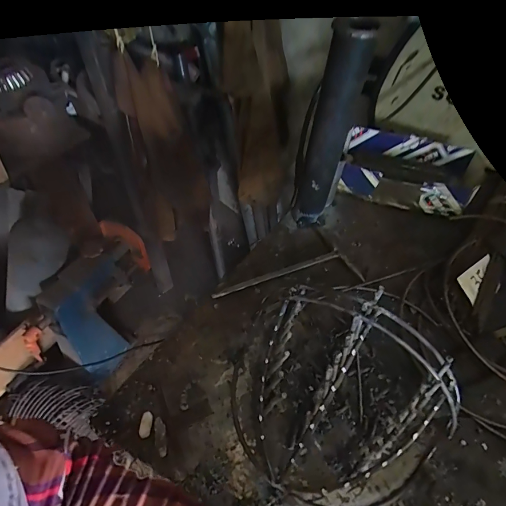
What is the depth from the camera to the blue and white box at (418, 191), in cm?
64.8
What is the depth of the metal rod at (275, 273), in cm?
51.6
